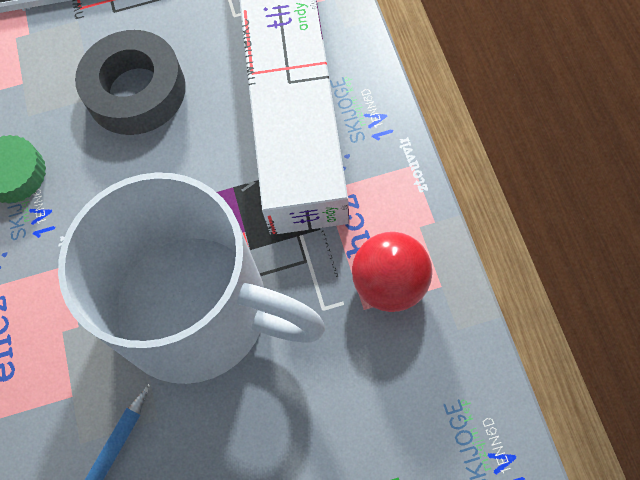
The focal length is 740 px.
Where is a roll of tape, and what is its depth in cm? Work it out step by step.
Pixel: (122, 60)
Edges: (108, 36), (154, 129)
Size in the image = sqrt((154 - 108)^2 + (129 - 36)^2) = 104 px
Actual size ≈ 6.2 cm
Distance = focal length * actual size / size in the image = 740 * 6.2 / 104 = 44.1 cm
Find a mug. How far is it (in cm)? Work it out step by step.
Pixel: (171, 279)
Edges: (97, 195), (235, 364)
Size in the image = sqrt((235 - 97)^2 + (364 - 195)^2) = 218 px
Actual size ≈ 10.7 cm
Distance = focal length * actual size / size in the image = 740 * 10.7 / 218 = 36.3 cm
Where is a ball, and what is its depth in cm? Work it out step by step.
Pixel: (392, 271)
Edges: (352, 272), (432, 272)
Size in the image = 432 - 352 = 80 px
Actual size ≈ 3.9 cm
Distance = focal length * actual size / size in the image = 740 * 3.9 / 80 = 36.1 cm
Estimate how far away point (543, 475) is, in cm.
34.8
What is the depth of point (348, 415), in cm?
36.4
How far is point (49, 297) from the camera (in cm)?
39.7
